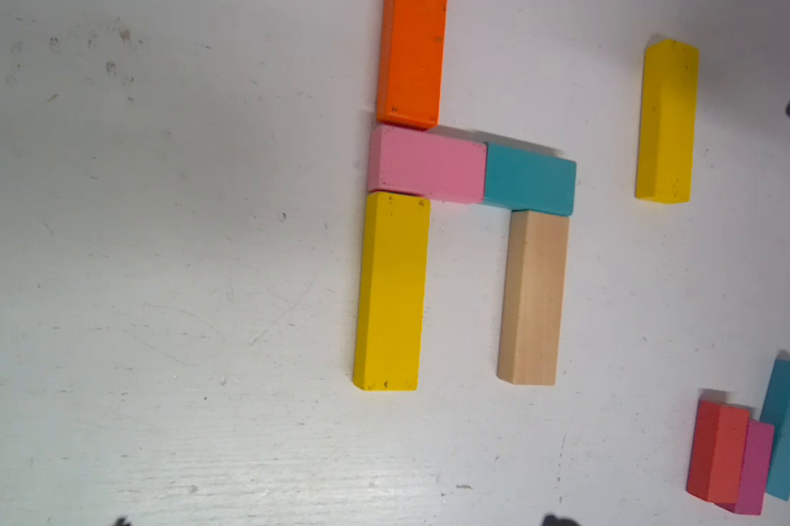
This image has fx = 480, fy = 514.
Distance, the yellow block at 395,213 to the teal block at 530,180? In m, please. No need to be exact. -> roughly 0.08 meters
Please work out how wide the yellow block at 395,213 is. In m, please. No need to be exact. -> roughly 0.03 meters
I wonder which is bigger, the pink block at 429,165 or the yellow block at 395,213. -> the yellow block
